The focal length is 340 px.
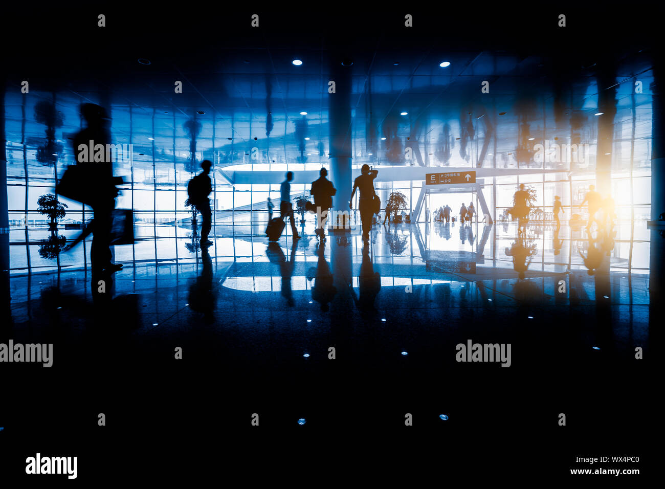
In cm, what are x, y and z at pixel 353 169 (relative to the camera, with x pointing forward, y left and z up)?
(3169, -197, 699)

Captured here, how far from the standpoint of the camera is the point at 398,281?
3.68 m

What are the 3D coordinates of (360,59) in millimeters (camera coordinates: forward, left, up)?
(7531, -625, 4074)

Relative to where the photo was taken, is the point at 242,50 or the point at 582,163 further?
the point at 582,163

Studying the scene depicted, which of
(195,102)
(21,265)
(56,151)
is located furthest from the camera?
(56,151)

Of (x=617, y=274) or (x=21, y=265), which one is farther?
(x=21, y=265)

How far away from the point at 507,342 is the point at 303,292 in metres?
1.77

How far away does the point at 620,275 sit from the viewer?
3.84m

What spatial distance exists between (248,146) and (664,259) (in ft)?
50.0

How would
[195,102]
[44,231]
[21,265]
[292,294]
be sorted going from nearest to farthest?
[292,294]
[21,265]
[195,102]
[44,231]

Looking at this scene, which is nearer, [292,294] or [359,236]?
[292,294]

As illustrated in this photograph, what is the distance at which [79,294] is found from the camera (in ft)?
10.5

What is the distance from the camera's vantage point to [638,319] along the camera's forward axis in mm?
2264

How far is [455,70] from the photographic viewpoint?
8.21 meters

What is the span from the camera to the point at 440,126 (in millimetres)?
13195

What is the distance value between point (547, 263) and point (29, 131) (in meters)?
17.4

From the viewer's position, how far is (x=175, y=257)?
6035mm

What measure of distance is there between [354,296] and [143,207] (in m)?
29.8

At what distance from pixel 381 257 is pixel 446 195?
3368cm

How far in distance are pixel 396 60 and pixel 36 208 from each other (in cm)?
2758

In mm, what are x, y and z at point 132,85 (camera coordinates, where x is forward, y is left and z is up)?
(8805, 5158, 4091)

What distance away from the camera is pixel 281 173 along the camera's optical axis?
3212 cm

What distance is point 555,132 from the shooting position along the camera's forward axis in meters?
14.4
